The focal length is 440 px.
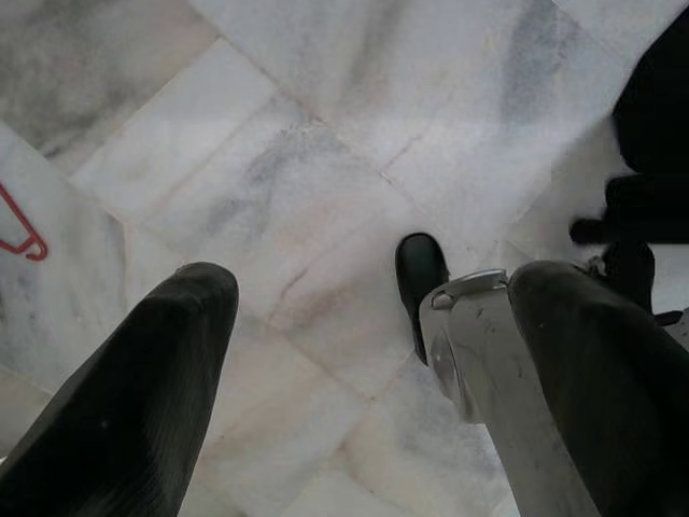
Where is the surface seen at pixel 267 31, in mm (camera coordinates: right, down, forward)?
(-113, -317, 608)

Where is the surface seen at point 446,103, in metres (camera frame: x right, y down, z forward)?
(0.134, -0.214, 0.605)

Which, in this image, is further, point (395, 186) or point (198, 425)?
point (395, 186)

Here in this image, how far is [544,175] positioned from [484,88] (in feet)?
0.47

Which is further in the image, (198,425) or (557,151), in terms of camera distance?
(557,151)

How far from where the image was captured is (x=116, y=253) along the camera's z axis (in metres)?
0.66

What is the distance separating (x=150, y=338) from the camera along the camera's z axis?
0.217 feet

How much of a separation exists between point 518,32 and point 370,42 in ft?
0.66

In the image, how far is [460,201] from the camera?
2.023 feet

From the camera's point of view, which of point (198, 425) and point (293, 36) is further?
point (293, 36)

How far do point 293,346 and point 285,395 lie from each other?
7.8cm

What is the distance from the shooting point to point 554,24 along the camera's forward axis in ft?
1.93

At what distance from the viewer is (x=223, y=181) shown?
635 millimetres

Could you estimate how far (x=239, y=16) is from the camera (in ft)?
2.00

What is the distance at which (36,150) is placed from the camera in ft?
2.14

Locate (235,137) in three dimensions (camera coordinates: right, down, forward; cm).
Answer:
(-16.3, -17.5, 62.7)

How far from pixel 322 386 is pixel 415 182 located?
32.7 centimetres

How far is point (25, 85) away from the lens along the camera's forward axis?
644 mm

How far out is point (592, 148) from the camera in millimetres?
600

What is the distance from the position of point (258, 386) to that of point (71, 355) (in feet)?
0.99

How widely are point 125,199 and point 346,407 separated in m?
0.45
